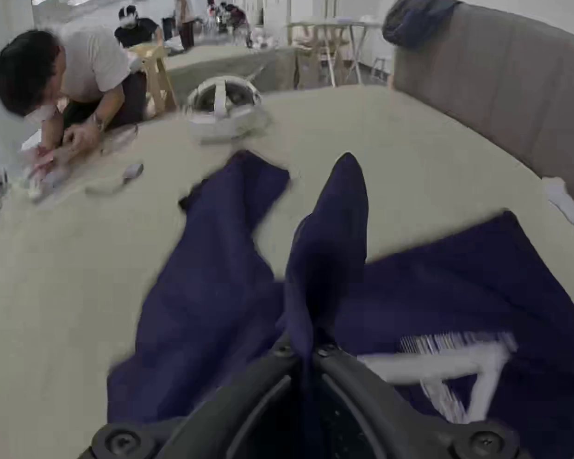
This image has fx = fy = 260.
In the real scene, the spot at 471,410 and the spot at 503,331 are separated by 106 mm, point to point.
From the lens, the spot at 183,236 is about 361 mm away.
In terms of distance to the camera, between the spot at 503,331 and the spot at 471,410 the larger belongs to the spot at 503,331.
